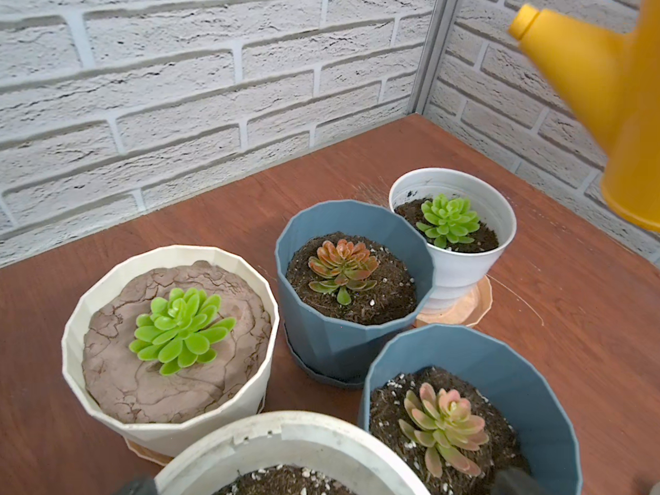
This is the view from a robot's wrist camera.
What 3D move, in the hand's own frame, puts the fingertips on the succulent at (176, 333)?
Left 4.0 in / down 1.9 in / forward 5.4 in.

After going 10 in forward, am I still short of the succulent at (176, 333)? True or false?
False.

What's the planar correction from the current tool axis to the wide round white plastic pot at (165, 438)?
Left 3.9 in / down 3.5 in.

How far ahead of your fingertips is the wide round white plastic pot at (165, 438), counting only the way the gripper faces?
Roughly 3.6 in.

